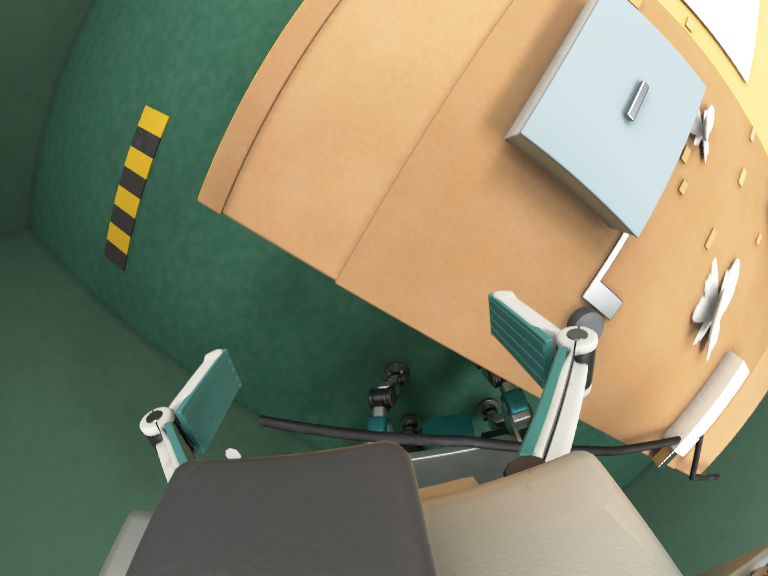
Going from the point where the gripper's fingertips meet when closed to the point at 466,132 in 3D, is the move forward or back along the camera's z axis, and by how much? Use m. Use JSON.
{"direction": "forward", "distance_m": 0.118}

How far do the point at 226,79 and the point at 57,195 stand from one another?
1.218 metres

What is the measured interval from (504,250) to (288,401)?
1.234 metres

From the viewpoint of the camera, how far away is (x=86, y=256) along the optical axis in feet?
3.818

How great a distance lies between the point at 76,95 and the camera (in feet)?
2.944

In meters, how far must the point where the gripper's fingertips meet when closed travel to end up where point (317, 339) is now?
1.062

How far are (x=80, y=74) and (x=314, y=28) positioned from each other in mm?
1746

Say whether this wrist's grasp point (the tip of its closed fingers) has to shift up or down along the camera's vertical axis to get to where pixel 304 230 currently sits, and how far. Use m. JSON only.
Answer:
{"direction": "up", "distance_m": 0.090}

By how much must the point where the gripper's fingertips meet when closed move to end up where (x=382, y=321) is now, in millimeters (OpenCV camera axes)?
(8, 89, 981)

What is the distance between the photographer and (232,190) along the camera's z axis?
32.5 cm

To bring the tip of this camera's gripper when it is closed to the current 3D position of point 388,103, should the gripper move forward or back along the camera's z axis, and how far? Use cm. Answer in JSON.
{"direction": "forward", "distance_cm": 11.8}

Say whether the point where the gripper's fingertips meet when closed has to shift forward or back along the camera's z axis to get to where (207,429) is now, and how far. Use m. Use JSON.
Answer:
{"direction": "back", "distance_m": 0.045}

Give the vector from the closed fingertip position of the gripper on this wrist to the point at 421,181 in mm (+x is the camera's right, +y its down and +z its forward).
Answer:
(50, -133, 137)

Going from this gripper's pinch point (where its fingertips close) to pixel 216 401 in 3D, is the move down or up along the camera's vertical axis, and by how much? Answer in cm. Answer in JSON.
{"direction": "down", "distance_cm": 2.6}

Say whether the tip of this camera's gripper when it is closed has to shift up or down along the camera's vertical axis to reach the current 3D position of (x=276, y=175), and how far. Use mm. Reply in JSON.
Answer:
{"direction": "up", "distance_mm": 147}

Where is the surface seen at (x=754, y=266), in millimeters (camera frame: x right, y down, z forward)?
(617, -36, 288)

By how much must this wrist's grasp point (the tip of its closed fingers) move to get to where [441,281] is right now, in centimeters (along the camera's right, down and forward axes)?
(7.4, -3.6, 16.8)

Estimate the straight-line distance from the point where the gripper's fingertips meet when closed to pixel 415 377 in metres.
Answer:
1.102

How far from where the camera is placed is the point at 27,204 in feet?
3.477

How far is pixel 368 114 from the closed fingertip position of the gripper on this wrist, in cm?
23.6
